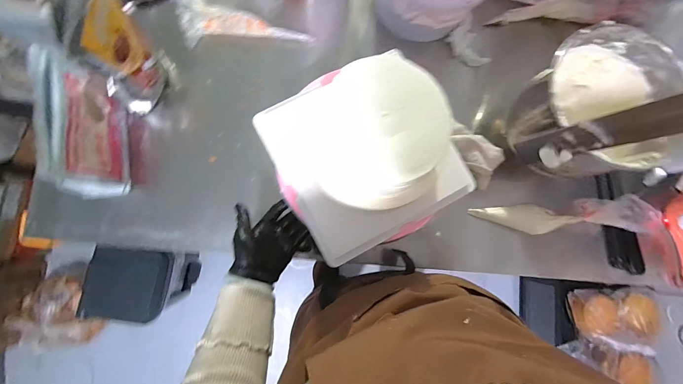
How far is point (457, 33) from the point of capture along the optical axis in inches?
26.14

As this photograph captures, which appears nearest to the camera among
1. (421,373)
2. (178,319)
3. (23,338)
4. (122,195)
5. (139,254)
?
(421,373)

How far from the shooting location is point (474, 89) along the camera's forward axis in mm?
849

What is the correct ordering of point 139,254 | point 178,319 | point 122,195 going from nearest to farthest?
point 122,195 → point 139,254 → point 178,319

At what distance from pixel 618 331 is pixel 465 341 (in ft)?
3.488

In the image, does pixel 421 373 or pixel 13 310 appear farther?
pixel 13 310

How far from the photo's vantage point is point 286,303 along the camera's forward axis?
124.4 cm

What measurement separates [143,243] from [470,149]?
66.2 centimetres

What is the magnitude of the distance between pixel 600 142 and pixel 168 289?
1.121 m

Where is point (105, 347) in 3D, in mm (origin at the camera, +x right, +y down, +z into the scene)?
(-974, 642, 1300)

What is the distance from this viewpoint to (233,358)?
40.4 cm

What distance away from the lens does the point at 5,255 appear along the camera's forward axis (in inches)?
42.87

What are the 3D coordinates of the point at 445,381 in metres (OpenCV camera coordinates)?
(0.090, 0.164, 0.272)

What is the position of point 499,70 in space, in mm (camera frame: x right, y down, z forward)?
(419, -324, 838)

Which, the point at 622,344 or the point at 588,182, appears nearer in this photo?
the point at 588,182

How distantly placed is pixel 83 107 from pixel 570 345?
57.21 inches

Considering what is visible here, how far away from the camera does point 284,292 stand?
4.097 ft

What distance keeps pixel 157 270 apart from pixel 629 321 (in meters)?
1.479

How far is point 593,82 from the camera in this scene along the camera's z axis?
1.836 feet

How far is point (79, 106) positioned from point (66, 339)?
111.3 cm

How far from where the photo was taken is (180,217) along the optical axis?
0.658 meters

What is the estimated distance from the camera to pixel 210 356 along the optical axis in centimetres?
39.8

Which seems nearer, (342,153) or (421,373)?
(421,373)
